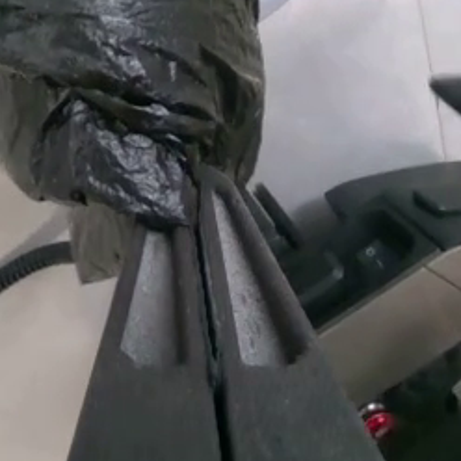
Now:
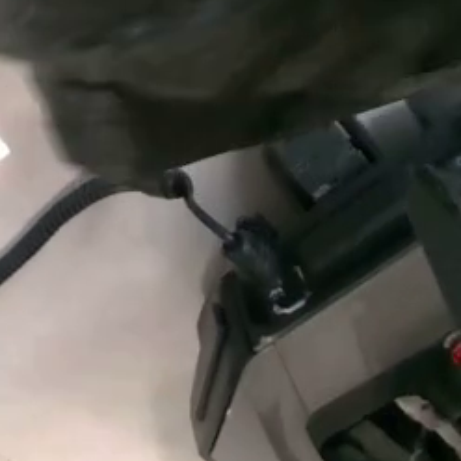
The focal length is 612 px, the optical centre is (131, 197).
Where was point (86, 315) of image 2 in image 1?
[15, 385]
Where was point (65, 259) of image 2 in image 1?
[0, 327]
